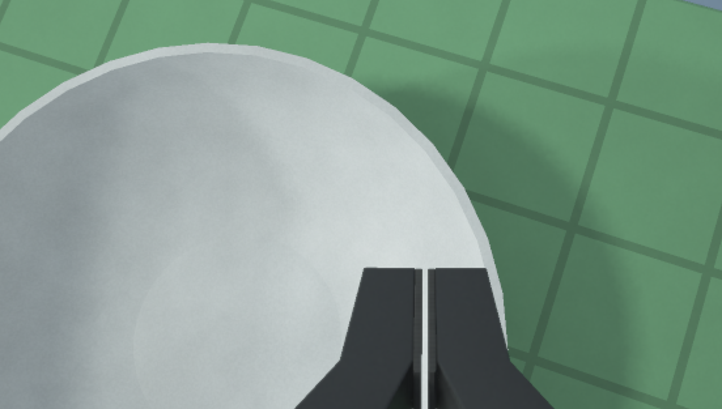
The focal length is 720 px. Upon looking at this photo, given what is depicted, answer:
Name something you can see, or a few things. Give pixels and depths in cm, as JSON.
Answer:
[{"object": "bowl", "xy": [164, 284], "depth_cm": 25.6}]

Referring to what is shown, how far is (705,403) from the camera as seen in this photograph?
0.738 feet

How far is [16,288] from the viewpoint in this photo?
247 millimetres

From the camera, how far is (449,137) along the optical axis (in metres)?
0.252

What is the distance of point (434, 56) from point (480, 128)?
0.031m

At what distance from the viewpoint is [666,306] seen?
232mm

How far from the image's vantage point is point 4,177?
0.236 meters

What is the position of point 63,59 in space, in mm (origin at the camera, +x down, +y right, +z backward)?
(-55, -112, -281)

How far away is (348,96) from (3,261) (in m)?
0.126

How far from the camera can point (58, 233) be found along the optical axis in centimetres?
25.1

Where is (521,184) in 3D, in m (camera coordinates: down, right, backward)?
(-0.007, 0.055, -0.246)

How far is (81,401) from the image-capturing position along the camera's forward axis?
0.820 ft

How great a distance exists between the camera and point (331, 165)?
241 millimetres
